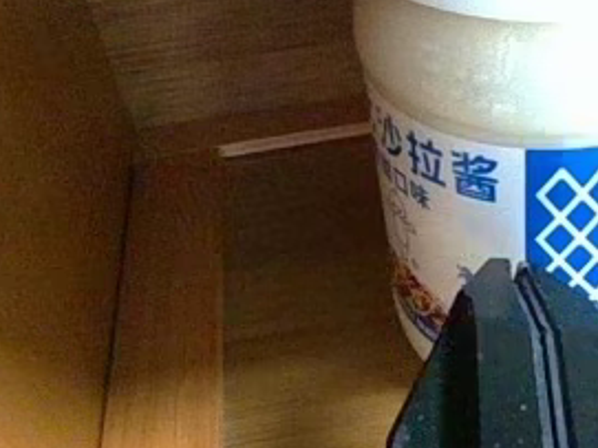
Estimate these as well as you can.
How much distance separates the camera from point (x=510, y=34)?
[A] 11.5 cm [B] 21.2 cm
A
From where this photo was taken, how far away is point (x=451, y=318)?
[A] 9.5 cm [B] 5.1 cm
A
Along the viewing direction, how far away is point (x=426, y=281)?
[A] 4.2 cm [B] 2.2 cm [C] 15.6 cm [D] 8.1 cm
C
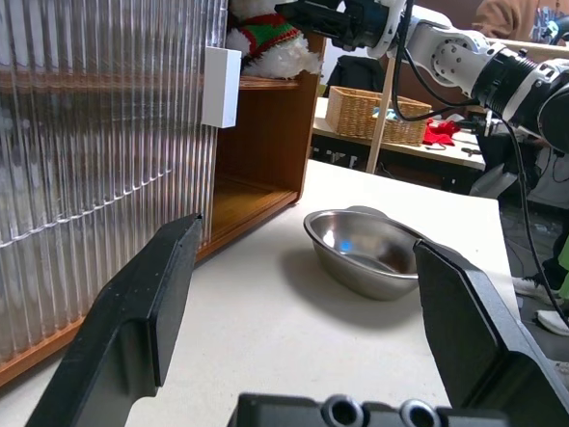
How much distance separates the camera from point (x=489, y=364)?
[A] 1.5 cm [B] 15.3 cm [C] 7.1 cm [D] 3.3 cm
C
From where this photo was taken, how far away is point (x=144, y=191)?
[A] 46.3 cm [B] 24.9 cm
B
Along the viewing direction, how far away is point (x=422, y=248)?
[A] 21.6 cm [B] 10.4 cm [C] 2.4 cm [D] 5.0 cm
B
